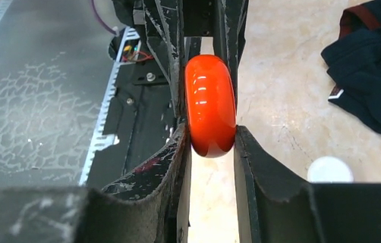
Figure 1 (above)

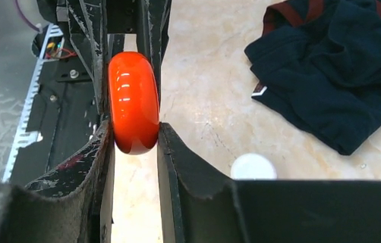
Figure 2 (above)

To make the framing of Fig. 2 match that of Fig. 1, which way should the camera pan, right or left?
Left.
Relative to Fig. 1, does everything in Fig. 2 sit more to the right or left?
Left.
